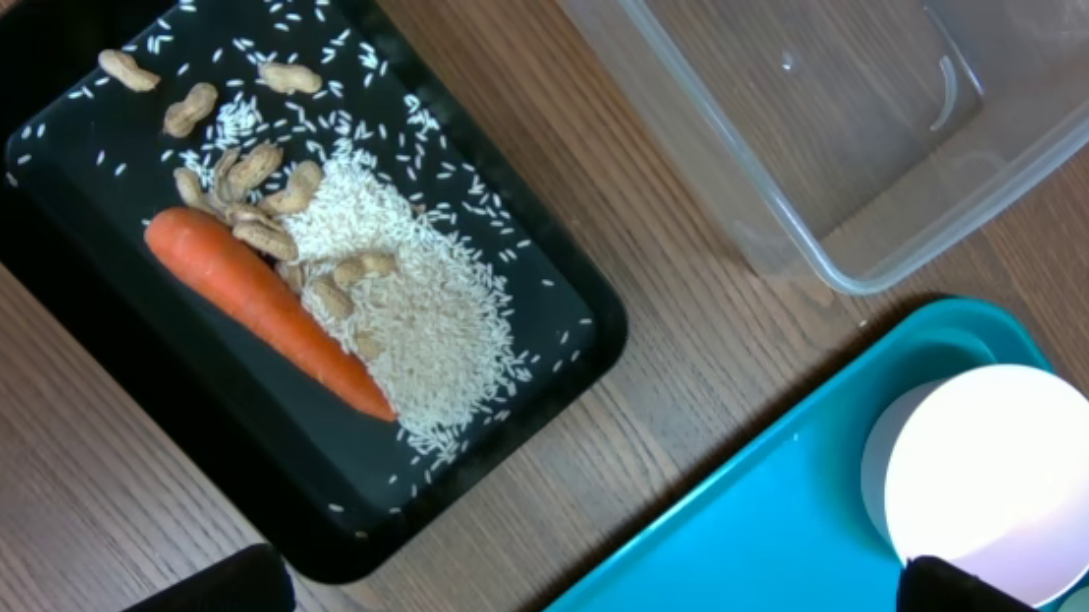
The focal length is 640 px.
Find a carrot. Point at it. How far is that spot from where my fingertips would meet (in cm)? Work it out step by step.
Where the fingertips would meet: at (589, 581), depth ~ 9.5 cm
Carrot: at (211, 262), depth ~ 27.9 cm
Forward = object depth - fingertip depth = 27.9 - 9.5 = 18.4 cm
Right of the fingertips ~ -16.9 cm
Down from the fingertips ~ -7.4 cm
Total distance = sqrt(forward**2 + right**2 + down**2) = sqrt(18.4**2 + (-16.9)**2 + (-7.4)**2) = 26.1 cm
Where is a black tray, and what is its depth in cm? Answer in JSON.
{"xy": [276, 441], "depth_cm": 31.0}
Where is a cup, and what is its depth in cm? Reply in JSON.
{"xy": [989, 463], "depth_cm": 33.2}
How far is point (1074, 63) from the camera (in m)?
0.283
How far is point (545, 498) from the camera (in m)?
0.328
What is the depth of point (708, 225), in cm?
32.9
